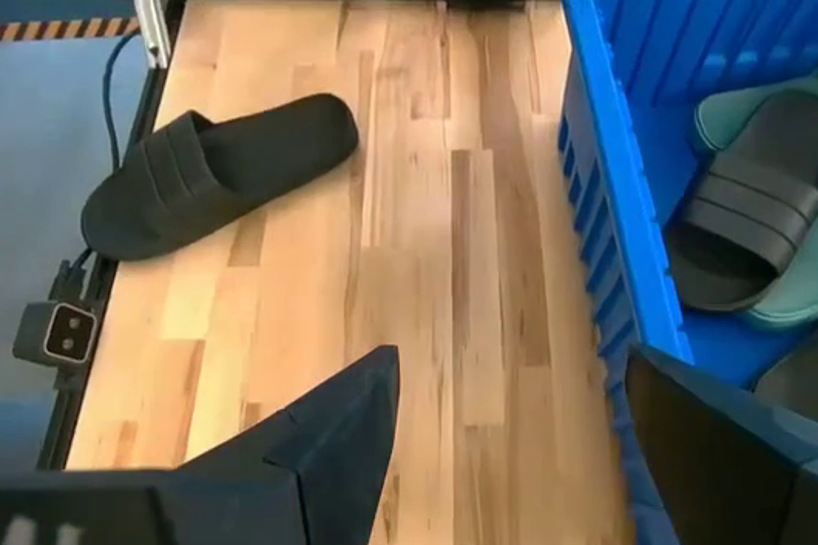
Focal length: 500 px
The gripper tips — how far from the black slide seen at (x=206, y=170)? Something like 0.428 m.
